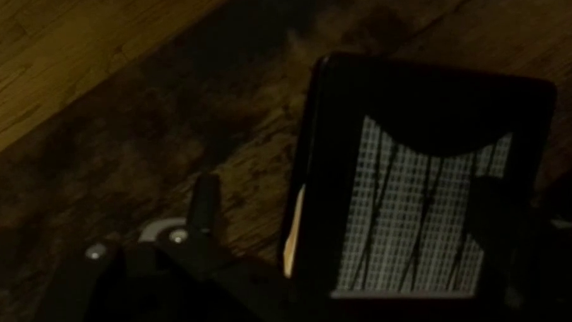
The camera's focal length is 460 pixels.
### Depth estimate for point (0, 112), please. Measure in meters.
0.899m

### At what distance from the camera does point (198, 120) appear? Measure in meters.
0.178m

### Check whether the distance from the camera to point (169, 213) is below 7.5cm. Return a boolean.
False

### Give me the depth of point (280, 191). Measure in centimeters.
18.9cm

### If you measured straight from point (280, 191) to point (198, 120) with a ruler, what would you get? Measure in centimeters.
4.4cm

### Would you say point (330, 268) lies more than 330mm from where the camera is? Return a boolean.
False

